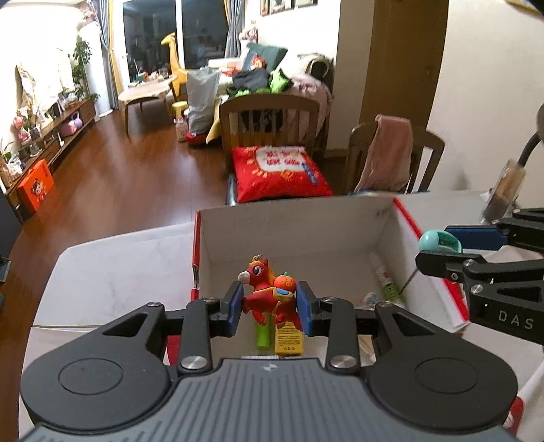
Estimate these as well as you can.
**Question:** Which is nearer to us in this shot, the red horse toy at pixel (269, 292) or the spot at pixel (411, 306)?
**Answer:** The red horse toy at pixel (269, 292)

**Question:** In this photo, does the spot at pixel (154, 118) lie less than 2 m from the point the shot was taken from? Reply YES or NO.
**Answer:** NO

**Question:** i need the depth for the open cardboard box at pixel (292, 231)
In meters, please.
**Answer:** 0.349 m

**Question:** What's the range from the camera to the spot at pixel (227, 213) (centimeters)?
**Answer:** 31.3 cm

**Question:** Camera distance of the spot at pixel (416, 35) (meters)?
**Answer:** 1.446 m

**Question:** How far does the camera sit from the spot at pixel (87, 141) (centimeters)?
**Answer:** 261.3 cm

